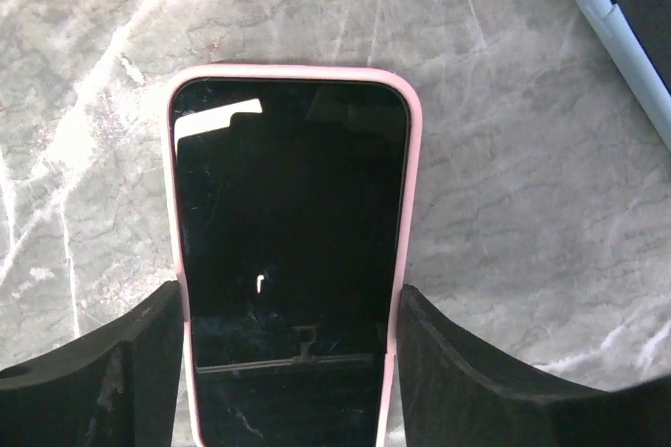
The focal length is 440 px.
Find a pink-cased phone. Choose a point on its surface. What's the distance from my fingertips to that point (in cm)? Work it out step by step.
Where the fingertips would meet: pixel (294, 292), depth ~ 14.9 cm
Pink-cased phone: pixel (251, 72), depth ~ 12.7 cm
Ahead = object depth - fingertip depth = 12.7 - 14.9 = -2.2 cm
Right of the fingertips ~ -1.2 cm
Down from the fingertips ~ -6.7 cm
Total distance = sqrt(ahead**2 + right**2 + down**2) = sqrt((-2.2)**2 + (-1.2)**2 + (-6.7)**2) = 7.2 cm
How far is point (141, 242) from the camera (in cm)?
15.3
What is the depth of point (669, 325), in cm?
15.4
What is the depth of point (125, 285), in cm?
16.0
